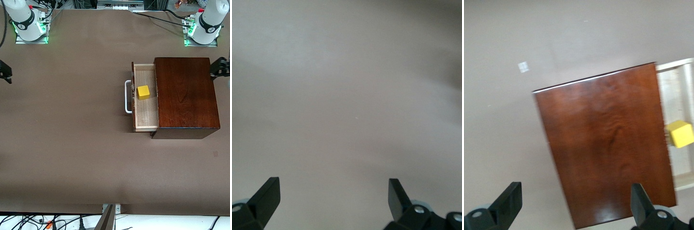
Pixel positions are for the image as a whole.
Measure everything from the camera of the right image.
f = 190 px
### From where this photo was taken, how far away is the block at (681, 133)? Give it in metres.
about 0.444 m

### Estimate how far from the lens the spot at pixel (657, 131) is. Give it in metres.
about 0.390 m

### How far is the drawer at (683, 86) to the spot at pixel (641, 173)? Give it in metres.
about 0.240 m

